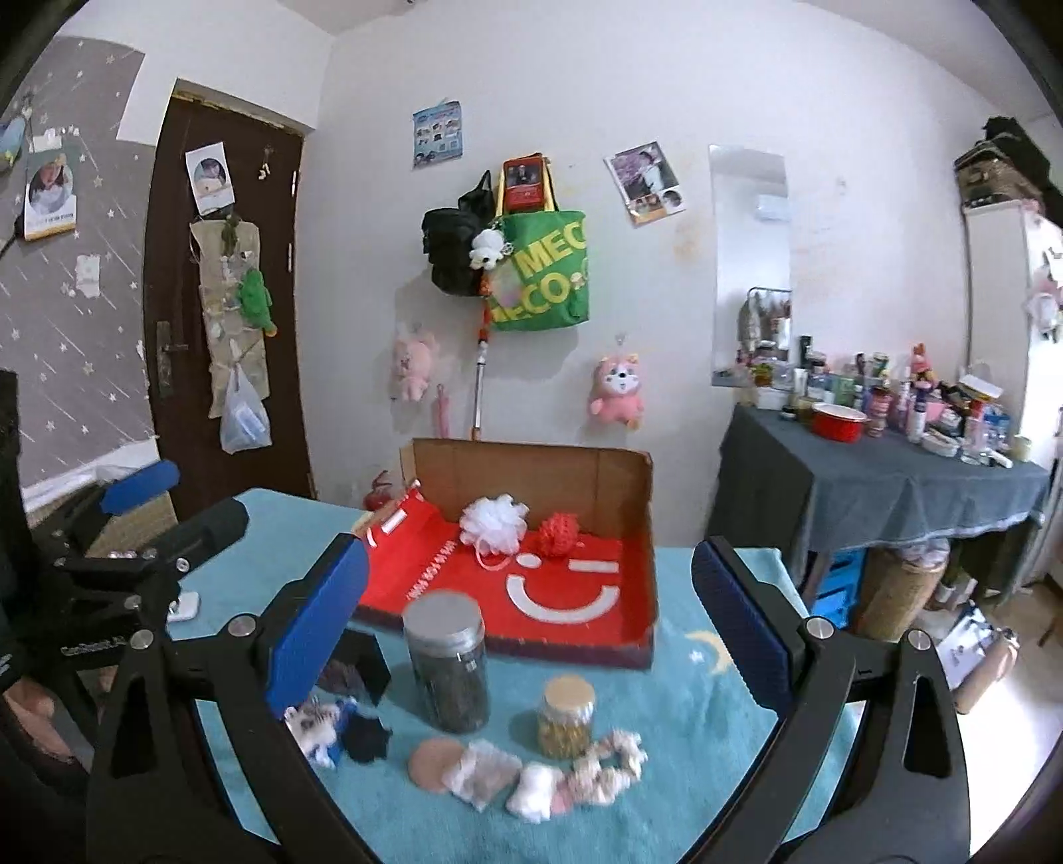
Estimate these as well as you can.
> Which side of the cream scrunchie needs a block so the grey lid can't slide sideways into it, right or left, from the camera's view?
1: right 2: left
2
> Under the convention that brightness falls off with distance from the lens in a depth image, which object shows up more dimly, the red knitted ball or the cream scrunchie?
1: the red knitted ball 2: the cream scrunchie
1
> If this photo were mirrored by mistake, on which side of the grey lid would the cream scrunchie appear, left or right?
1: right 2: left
2
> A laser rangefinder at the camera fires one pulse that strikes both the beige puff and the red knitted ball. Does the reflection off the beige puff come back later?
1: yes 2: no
2
